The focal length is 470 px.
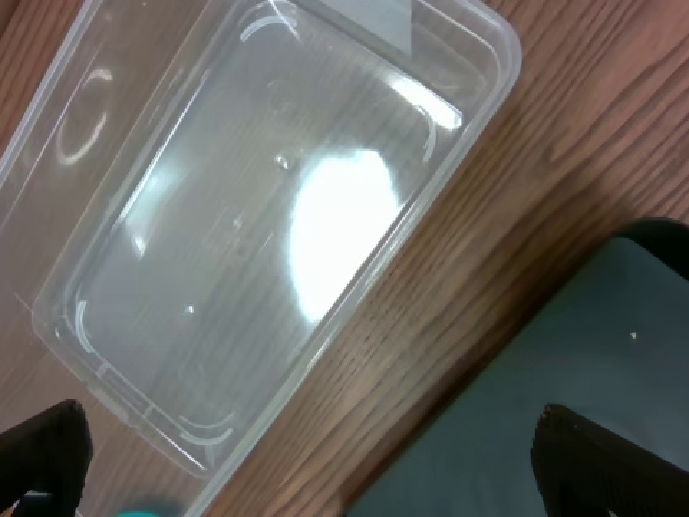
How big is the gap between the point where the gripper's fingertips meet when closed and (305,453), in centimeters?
24.0

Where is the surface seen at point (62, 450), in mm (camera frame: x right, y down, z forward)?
(-52, 35, 81)

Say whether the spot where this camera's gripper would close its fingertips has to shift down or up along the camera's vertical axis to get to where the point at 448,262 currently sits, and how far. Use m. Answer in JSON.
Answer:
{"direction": "up", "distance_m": 0.032}

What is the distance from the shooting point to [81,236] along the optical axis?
1.055 feet

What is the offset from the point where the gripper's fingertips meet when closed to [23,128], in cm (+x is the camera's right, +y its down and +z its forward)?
(-15.1, -9.9, 12.2)

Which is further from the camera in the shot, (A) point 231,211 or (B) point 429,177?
(A) point 231,211

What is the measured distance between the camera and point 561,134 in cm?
27.5

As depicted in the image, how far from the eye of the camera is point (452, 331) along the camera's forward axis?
0.293 m

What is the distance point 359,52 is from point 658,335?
0.782ft

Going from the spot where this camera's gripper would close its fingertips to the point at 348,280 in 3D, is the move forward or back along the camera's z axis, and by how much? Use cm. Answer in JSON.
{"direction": "forward", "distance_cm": 20.5}

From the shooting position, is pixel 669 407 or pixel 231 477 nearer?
pixel 669 407

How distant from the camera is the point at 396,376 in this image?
30.0 centimetres

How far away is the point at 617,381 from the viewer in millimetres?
278

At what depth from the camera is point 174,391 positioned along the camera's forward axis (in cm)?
32.4

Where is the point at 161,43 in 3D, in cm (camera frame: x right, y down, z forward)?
(-12.0, -14.1, 29.6)

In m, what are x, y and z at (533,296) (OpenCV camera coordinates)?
(0.111, 0.022, 0.284)

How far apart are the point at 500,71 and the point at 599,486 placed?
153 mm

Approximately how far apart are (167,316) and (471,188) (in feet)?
0.725

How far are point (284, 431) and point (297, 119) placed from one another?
0.208m

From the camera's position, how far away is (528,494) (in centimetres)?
29.0

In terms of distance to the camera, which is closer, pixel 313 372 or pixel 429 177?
pixel 429 177

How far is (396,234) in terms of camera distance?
293 millimetres

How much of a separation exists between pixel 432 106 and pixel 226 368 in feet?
0.710

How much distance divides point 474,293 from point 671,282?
10.4 centimetres

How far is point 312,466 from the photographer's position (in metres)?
0.313
